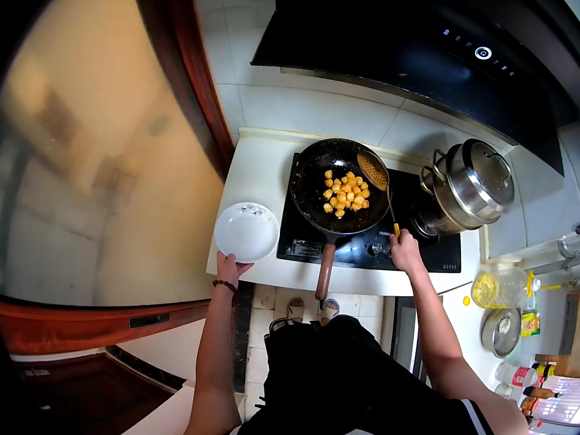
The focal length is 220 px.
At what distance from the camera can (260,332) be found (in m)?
1.407

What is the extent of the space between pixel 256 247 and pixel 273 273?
15.5 centimetres

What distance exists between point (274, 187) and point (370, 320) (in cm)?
120.3

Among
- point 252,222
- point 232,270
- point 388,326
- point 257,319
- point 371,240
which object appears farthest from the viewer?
point 257,319

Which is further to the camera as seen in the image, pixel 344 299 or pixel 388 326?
pixel 344 299

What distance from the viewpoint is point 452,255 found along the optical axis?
3.469 ft

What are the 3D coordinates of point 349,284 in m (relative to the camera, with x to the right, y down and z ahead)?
(0.199, 0.232, 0.724)

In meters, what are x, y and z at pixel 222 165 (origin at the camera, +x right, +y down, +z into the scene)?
(-0.298, -0.223, 0.927)

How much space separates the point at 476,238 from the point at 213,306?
3.641ft

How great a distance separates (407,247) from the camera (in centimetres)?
45.1

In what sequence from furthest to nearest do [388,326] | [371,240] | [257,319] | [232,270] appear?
[257,319], [388,326], [371,240], [232,270]

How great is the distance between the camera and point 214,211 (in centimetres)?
83.1

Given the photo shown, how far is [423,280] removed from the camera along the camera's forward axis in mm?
399

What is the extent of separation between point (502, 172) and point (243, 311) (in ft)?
5.280

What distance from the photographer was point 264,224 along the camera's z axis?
2.214ft

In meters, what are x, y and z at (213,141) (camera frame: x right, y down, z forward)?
(-0.312, -0.299, 0.821)

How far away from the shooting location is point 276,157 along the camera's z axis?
87.3 centimetres

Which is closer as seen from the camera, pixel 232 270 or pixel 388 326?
pixel 232 270

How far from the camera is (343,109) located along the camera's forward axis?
717mm

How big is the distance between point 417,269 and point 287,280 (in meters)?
0.458

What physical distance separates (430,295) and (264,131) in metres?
0.838

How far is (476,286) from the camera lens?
67.5cm
